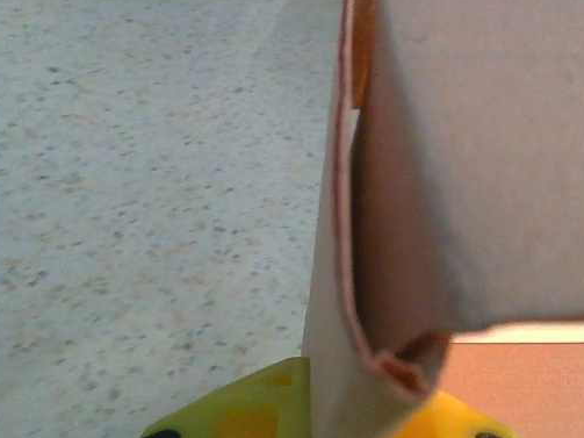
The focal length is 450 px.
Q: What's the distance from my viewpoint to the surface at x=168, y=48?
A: ~27.6 centimeters
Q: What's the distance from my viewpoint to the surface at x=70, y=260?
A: ~15.8 centimeters
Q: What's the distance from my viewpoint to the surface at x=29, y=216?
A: ~16.0 centimeters
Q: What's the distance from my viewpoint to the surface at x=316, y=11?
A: ~47.5 centimeters
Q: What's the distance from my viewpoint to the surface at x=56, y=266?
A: ~15.5 centimeters
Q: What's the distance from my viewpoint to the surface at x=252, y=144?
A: ~26.0 centimeters
